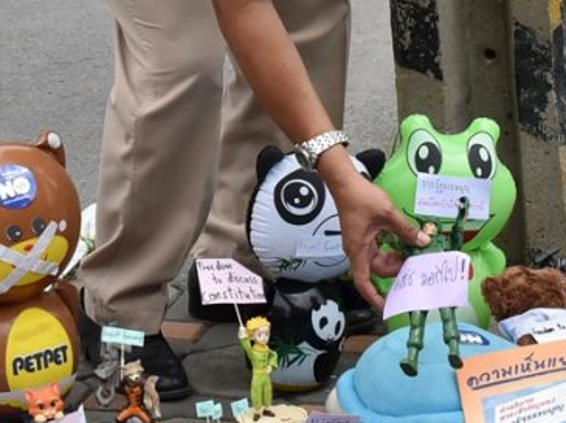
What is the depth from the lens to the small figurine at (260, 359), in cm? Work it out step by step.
Edges: (253, 317), (267, 411)
Physical span across the view ≈ 17.4 cm
Span in pixels = √((267 − 253)² + (411 − 317)²) = 95 px
Focal length ≈ 2050 px
Distance = focal length × physical span ÷ span in pixels = 2050 × 17.4 ÷ 95 = 375.5 cm
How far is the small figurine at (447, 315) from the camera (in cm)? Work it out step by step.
Edges: (459, 205), (454, 369)
Physical span across the view ≈ 28.6 cm
Span in pixels = √((459 − 454)² + (369 − 205)²) = 164 px
Distance = focal length × physical span ÷ span in pixels = 2050 × 28.6 ÷ 164 = 357.5 cm
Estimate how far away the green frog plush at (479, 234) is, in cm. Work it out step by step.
Edges: (483, 116), (483, 328)
Physical span across the view ≈ 38.2 cm
Span in pixels = 328 − 116 = 212 px
Distance = focal length × physical span ÷ span in pixels = 2050 × 38.2 ÷ 212 = 369.4 cm
